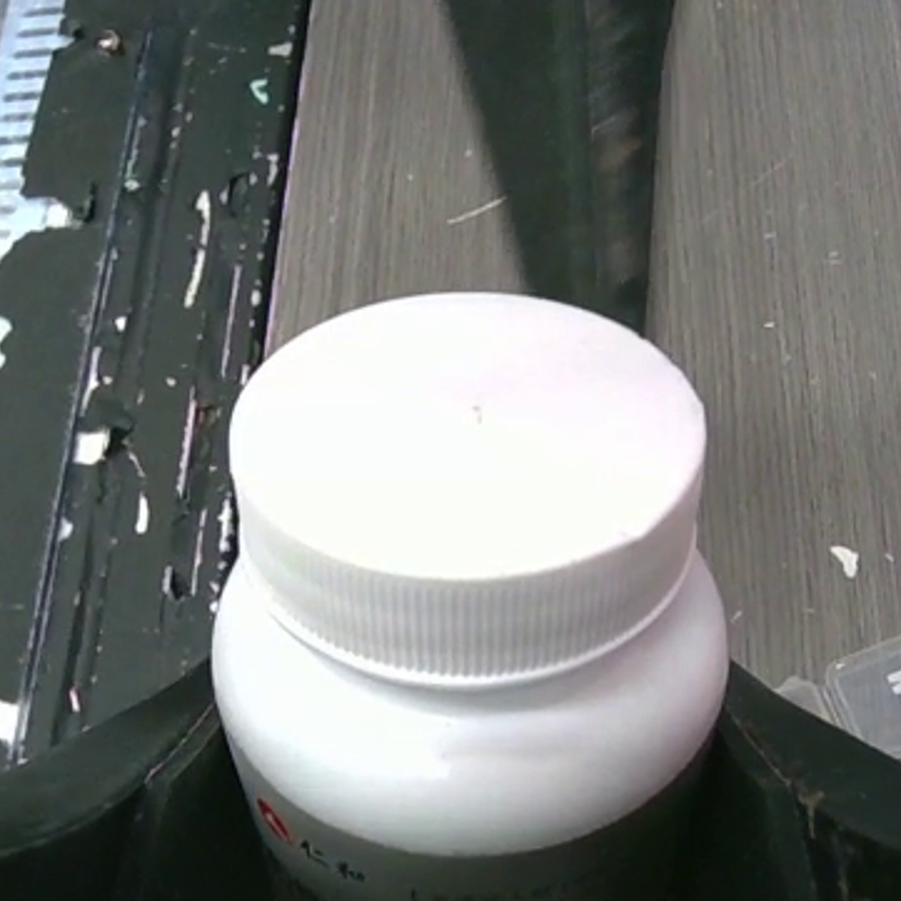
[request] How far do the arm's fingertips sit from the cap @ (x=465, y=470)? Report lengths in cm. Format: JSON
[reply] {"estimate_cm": 7.5}
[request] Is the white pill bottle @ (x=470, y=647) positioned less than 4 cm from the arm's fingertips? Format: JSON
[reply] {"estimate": false}
